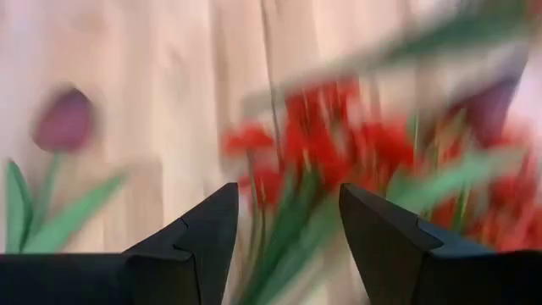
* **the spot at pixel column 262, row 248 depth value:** 0.20 m
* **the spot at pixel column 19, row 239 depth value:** 0.19 m
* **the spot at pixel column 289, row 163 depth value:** 0.21 m
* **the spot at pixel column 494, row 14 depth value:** 0.24 m
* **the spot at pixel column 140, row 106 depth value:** 0.22 m
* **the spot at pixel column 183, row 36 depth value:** 0.23 m
